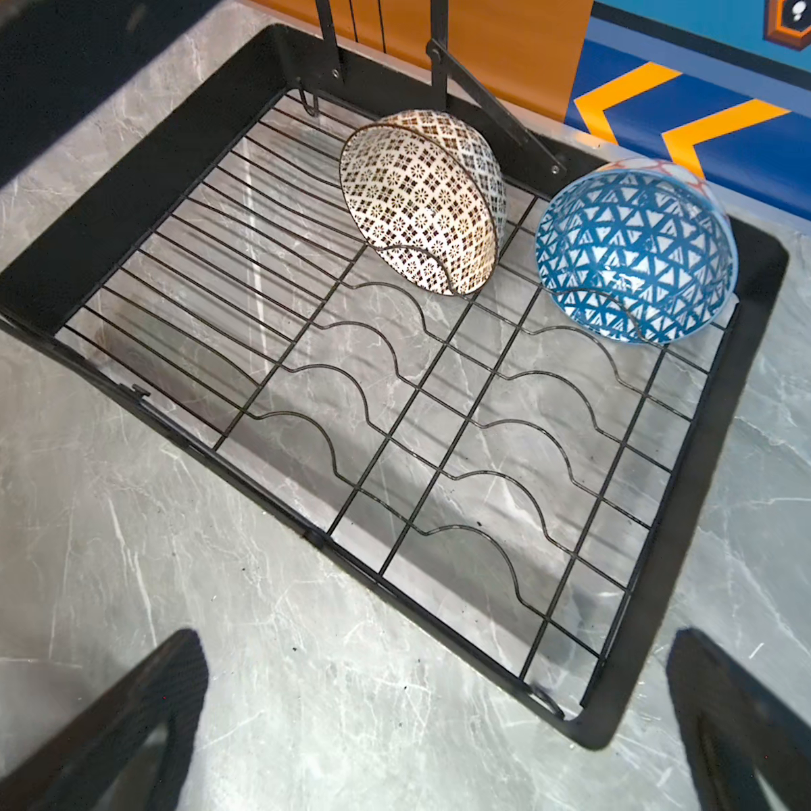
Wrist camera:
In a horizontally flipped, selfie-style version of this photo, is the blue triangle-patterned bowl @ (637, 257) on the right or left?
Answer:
Left.
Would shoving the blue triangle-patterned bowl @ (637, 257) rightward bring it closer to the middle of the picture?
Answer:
No.
